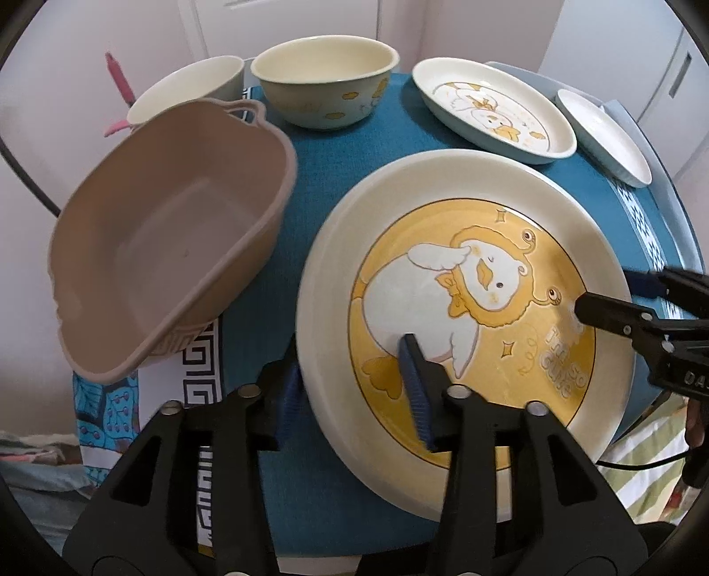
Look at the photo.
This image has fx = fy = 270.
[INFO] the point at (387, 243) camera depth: 14.7 cm
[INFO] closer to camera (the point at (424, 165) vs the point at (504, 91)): The point at (424, 165)
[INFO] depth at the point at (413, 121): 23.5 cm
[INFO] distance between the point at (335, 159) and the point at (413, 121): 10.0 cm
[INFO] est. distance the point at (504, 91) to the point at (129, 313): 44.0 cm
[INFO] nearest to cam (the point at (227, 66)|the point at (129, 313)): The point at (129, 313)
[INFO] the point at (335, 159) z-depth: 20.6 cm
